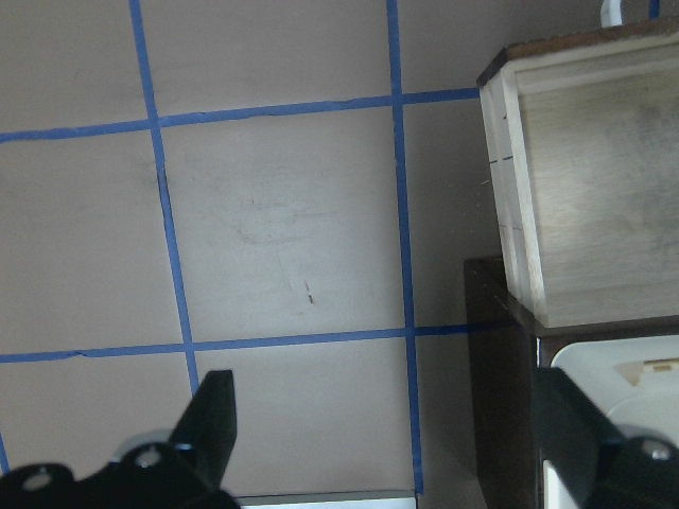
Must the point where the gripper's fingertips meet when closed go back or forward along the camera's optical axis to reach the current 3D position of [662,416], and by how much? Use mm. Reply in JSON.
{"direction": "forward", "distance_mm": 68}

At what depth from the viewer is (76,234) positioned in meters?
0.52

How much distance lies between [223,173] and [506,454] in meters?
0.36

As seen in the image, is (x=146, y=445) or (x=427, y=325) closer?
(x=146, y=445)

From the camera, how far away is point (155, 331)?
1.760 ft

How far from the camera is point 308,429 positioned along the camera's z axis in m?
0.56

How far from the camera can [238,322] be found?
531 mm

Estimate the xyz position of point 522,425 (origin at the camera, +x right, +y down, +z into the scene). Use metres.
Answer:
(0.122, 0.121, 0.347)

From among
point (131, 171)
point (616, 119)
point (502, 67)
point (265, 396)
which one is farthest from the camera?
point (265, 396)

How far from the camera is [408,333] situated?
20.74 inches

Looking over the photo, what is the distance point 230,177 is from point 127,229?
123 millimetres

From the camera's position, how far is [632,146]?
1.201 ft

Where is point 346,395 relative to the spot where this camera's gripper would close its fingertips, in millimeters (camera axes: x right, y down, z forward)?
(-13, 117, 385)

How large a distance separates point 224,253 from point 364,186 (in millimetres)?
161

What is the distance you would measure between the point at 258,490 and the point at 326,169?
37.7 cm

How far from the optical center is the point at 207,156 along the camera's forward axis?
496 millimetres

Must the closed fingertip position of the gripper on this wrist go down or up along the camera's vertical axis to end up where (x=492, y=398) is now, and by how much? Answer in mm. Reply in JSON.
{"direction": "down", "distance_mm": 89}

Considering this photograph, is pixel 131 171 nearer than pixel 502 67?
No

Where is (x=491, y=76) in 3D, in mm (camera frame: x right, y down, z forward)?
(98, -121, 340)

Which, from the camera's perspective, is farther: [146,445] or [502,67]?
[502,67]

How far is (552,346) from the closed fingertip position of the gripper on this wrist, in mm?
182

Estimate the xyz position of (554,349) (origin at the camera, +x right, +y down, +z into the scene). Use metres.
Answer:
(0.125, 0.059, 0.301)

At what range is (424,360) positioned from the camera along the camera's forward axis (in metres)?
0.53

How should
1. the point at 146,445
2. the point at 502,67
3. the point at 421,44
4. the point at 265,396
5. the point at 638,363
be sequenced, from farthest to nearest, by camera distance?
1. the point at 265,396
2. the point at 421,44
3. the point at 502,67
4. the point at 638,363
5. the point at 146,445

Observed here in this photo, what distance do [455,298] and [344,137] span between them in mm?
201

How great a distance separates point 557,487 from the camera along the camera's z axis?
307mm

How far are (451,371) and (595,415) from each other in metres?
0.43
